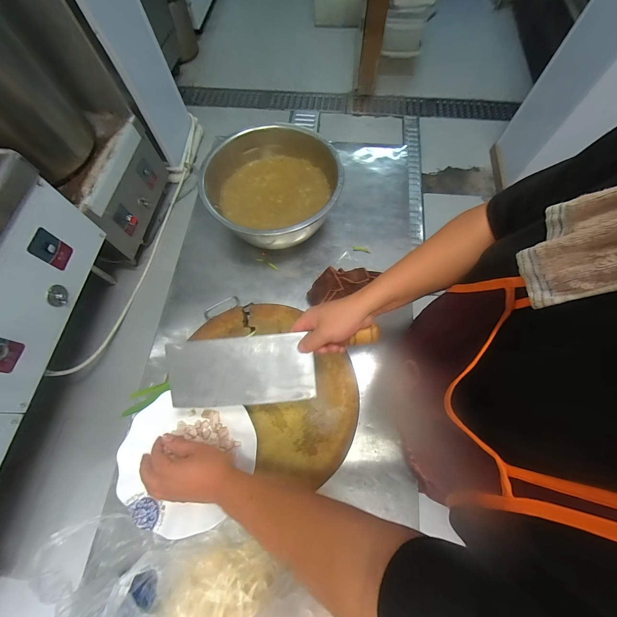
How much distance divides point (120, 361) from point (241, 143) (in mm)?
1351

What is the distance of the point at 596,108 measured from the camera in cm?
128.7

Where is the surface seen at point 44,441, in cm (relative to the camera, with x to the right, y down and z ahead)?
(-124.0, 62.4, 134.0)

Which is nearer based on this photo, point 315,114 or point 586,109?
point 586,109

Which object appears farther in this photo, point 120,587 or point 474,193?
point 474,193

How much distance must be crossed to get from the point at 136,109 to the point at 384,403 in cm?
203.6

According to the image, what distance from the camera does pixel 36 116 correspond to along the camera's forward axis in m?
1.171

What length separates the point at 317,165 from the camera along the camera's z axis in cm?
74.8

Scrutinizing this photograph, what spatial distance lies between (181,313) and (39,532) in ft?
4.876

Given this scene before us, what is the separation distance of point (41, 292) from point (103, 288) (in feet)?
1.840

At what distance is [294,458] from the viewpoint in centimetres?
49.9

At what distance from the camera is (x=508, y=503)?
0.678 ft

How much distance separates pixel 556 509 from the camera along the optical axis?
18.1 cm

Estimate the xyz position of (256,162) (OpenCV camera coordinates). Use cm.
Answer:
(-14.3, -39.8, 77.7)

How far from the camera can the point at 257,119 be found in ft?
7.632

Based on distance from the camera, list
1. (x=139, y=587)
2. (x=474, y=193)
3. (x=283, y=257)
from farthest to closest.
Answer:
(x=474, y=193), (x=283, y=257), (x=139, y=587)

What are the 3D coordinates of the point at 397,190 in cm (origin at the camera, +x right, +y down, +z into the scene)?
(24.8, -32.8, 79.5)

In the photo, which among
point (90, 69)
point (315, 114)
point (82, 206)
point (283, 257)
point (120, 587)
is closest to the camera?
point (120, 587)

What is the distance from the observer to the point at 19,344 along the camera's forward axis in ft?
3.267

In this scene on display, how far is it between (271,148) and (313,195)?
179 mm

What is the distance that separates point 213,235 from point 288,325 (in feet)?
1.148

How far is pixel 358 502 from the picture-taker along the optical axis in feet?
1.777

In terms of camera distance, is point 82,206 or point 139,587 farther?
point 82,206
